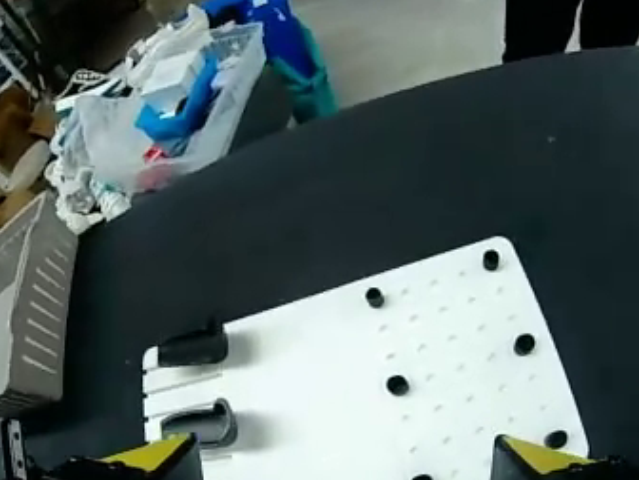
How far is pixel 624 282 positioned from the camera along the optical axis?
0.214 m

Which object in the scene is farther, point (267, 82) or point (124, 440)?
point (267, 82)

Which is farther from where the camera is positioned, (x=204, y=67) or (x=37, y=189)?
(x=37, y=189)

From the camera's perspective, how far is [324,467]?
8.48 inches

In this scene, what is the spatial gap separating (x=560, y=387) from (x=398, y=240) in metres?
0.153

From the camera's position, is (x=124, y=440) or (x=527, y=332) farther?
(x=124, y=440)

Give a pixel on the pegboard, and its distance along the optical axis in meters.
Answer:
[453,351], 0.228 meters

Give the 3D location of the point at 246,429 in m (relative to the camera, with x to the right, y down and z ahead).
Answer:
(-0.051, 0.126, 0.245)

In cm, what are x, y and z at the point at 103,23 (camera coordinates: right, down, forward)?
(-251.2, -258.9, 370.0)

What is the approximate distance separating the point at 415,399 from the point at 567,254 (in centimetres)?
14.6

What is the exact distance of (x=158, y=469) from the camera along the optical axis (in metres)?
0.080

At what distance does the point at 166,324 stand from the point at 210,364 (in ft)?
0.236

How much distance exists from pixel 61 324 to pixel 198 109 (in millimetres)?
443

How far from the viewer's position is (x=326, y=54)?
1.908 meters

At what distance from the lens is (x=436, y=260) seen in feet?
0.862

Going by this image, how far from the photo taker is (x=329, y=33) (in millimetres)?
2034

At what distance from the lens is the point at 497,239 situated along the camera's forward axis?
255 mm

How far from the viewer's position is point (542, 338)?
0.694ft
